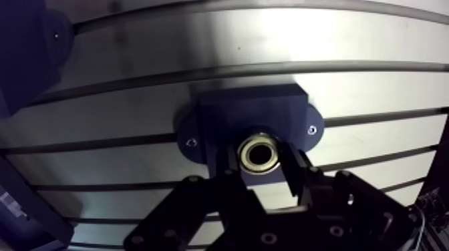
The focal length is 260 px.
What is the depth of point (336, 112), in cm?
20.0
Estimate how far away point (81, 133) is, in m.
0.203
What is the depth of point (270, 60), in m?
0.179
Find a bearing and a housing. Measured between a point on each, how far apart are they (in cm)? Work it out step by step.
Bearing: at (262, 153), depth ≈ 18.3 cm
Housing: at (247, 110), depth ≈ 17.3 cm
Difference in the image plane ≈ 3.2 cm
Depth difference = 18.3 − 17.3 = 1.0 cm
Straight-line distance = √(difference in the image plane² + depth difference²) = √(3.2² + 1.0²) = 3.4 cm
